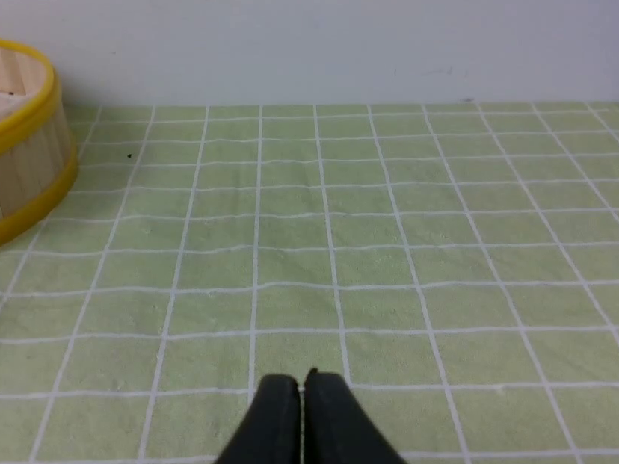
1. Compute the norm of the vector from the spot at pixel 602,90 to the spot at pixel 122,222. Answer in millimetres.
427 mm
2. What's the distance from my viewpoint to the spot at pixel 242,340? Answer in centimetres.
35.3 cm
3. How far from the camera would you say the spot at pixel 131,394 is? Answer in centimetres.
32.2 cm
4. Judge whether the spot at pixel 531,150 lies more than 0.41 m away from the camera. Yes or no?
yes
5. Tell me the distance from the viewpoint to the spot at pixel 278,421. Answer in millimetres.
95 mm
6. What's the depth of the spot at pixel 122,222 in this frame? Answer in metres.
0.447 m
